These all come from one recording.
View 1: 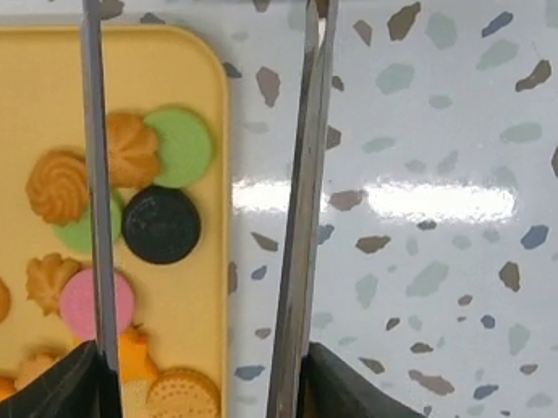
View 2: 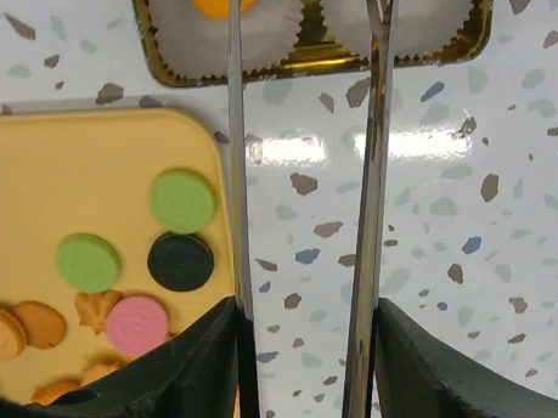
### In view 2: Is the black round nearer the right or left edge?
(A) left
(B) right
A

